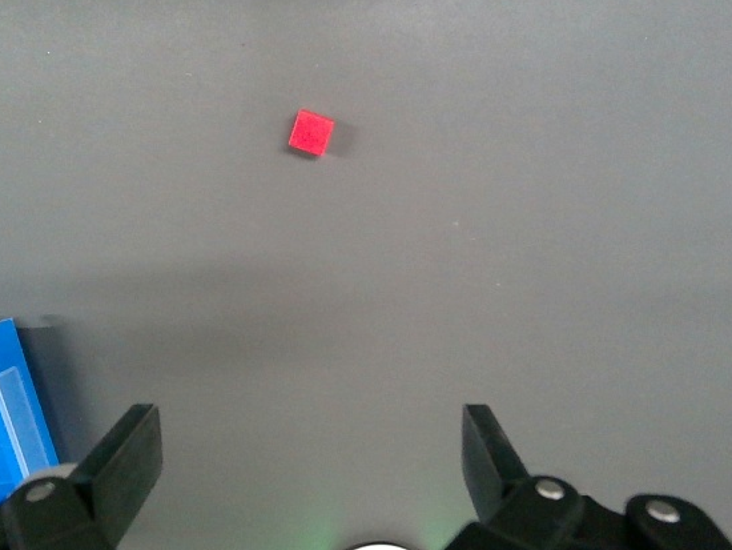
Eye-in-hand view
Could you tell me the width of the red cube at (312,129)? Roughly is fine. Roughly 38 mm.
Camera distance of the red cube at (312,129)? Roughly is fine. Roughly 510 mm.
